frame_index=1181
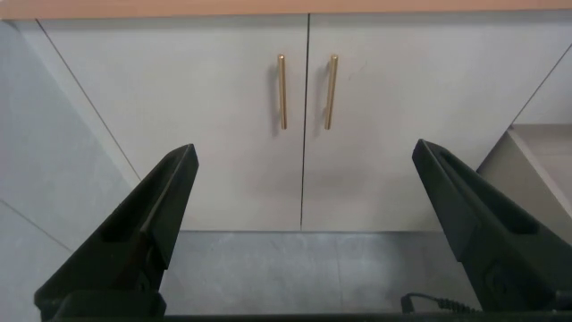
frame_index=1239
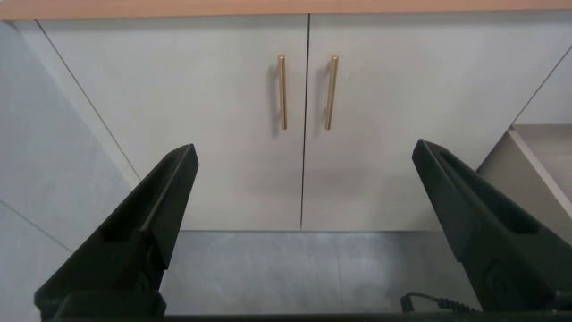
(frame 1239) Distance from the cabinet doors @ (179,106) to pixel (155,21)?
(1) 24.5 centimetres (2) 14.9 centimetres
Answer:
(2) 14.9 centimetres
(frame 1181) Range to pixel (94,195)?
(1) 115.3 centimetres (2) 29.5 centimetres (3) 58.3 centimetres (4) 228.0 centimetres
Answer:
(3) 58.3 centimetres
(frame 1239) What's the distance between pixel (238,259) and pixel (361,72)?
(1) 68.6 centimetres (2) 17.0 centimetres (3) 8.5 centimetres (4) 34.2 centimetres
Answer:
(1) 68.6 centimetres
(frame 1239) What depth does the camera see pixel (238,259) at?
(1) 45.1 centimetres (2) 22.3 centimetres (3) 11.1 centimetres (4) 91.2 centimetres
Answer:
(4) 91.2 centimetres
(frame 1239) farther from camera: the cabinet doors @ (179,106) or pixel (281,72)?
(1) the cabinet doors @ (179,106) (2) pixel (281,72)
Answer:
(1) the cabinet doors @ (179,106)
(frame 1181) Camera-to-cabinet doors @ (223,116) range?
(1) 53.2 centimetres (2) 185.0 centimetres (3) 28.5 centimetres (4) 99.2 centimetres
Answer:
(1) 53.2 centimetres
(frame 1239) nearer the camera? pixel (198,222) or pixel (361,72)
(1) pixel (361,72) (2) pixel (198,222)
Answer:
(1) pixel (361,72)
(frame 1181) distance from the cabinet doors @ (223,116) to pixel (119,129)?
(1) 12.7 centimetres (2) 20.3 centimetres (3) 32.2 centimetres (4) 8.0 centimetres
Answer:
(2) 20.3 centimetres
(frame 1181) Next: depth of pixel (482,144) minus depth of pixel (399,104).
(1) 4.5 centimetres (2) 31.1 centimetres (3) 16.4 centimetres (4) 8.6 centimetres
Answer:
(4) 8.6 centimetres
